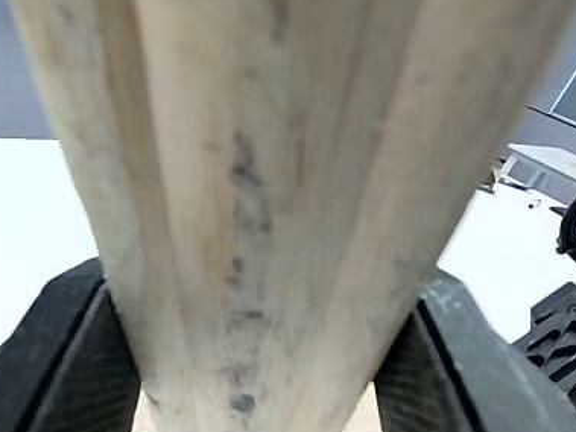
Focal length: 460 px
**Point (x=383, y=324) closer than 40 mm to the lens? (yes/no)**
No.

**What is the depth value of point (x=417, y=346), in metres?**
0.064 m.

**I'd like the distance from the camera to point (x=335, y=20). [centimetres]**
3.7 cm.

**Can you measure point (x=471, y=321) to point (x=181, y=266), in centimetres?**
4.1 cm.

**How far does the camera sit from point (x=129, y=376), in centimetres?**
7.3 cm.

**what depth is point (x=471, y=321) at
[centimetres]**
6.5 cm.

